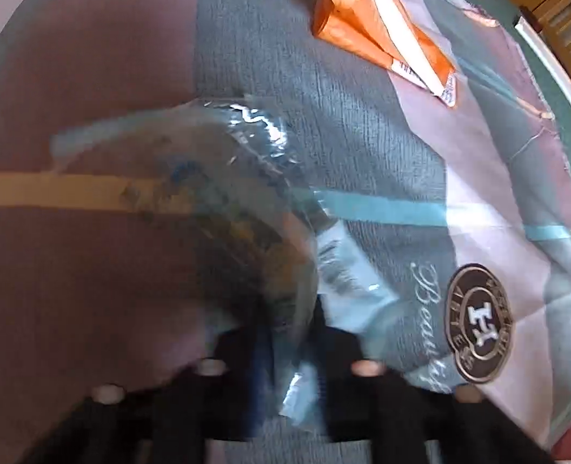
[request] How far is pixel column 277, row 230 located from pixel column 174, row 45? (Unit: inches)
[reply] 4.3 in
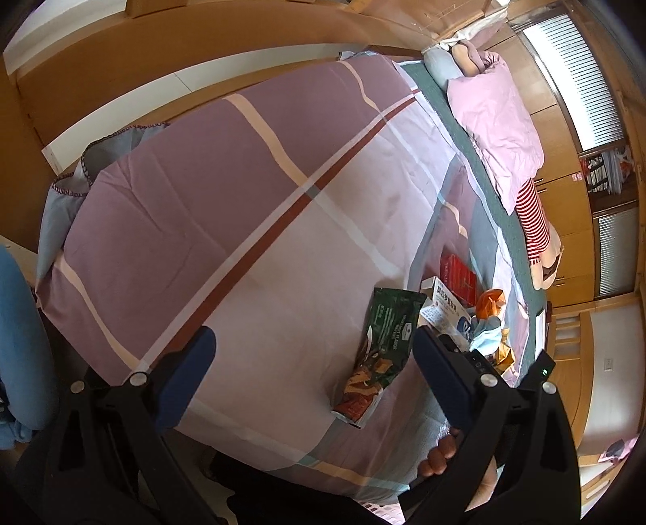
[request] How far is pixel column 334, row 346 located from pixel column 214, row 437? (Unit: inches)
[reply] 4.9 in
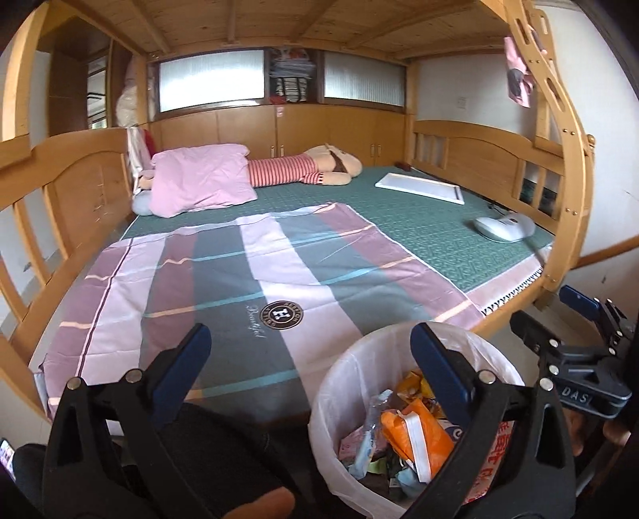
[request] How far is pixel column 368, row 367 located from pixel column 170, row 367? (Unit: inches)
[reply] 11.4 in
